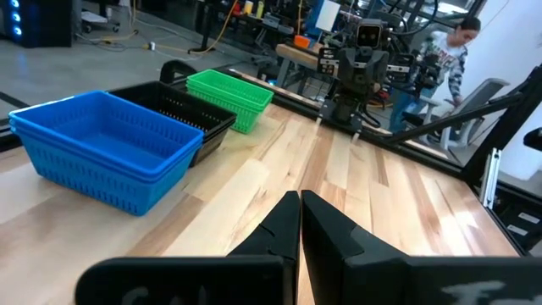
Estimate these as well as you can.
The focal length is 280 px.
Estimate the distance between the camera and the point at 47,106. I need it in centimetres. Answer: Looks like 28.4 centimeters.
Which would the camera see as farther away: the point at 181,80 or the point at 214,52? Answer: The point at 214,52 is further away.
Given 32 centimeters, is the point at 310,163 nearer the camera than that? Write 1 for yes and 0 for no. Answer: 0
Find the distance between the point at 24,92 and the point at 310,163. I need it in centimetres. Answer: About 229.3 centimeters apart.
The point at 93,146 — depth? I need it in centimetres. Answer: Its depth is about 33.5 centimeters.
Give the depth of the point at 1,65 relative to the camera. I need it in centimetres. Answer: It's roughly 209.1 centimeters from the lens.
